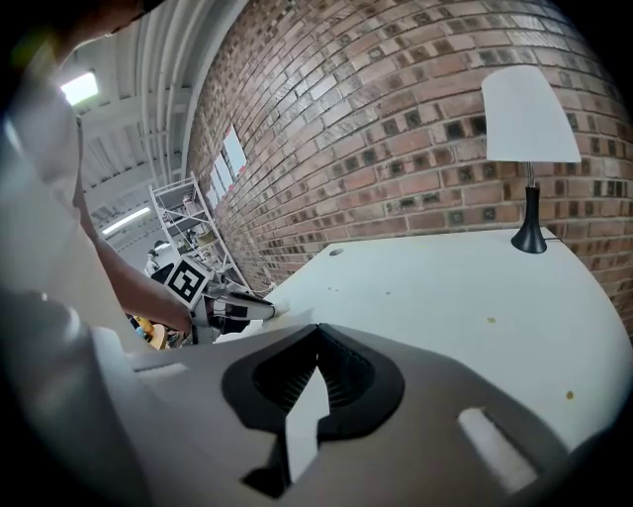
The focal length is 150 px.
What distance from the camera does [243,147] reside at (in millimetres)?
747

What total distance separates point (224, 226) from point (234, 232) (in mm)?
321

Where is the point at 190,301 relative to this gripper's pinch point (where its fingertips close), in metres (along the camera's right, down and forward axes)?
(-0.192, 0.024, 0.078)

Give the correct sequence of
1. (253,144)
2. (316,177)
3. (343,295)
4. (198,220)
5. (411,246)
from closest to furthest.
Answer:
(343,295), (411,246), (316,177), (253,144), (198,220)

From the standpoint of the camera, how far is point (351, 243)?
1.981 ft

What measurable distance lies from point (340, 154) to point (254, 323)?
0.591m

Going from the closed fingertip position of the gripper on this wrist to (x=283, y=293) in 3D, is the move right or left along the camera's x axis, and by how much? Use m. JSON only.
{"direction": "left", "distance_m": 0.100}

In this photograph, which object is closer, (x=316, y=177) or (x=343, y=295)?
(x=343, y=295)

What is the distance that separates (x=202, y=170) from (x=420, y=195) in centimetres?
206.1

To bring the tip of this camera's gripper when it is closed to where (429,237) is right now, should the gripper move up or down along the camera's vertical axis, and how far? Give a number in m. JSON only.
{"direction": "up", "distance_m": 0.099}

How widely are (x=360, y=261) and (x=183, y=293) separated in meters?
0.425

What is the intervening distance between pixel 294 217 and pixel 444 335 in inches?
29.66

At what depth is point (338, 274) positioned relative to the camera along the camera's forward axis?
420 mm

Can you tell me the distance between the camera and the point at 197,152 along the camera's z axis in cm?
123.9

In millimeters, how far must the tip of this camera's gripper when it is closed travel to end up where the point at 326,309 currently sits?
214

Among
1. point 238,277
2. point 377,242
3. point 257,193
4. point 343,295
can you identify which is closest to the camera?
point 343,295

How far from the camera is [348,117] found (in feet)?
1.260

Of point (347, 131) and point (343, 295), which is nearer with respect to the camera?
point (343, 295)

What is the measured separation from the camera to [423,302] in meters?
0.221

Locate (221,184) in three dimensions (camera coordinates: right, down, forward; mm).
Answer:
(-893, -615, 1162)

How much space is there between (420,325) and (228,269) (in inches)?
103.51

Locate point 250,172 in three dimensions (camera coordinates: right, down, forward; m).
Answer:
(-0.421, -0.491, 0.821)

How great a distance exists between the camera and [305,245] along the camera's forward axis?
2.729 ft

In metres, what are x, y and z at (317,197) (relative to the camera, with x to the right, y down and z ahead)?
(-0.003, -0.234, 0.622)

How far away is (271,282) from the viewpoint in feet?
4.745

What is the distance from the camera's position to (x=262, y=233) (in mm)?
1076

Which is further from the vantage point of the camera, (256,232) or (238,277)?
(238,277)
